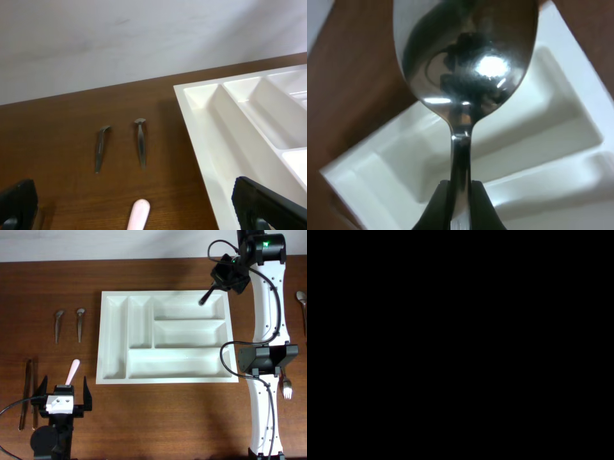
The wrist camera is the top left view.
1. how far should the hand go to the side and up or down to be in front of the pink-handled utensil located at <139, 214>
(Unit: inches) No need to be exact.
0 inches to the right and 6 inches down, roughly.
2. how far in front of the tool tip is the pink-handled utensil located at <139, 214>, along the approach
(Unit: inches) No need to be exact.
4 inches along the approach axis.
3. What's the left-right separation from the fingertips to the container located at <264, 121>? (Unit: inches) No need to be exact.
9 inches to the right, roughly.
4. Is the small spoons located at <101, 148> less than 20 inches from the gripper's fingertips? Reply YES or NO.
YES
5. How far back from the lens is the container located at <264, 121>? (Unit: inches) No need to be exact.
Close to 14 inches.
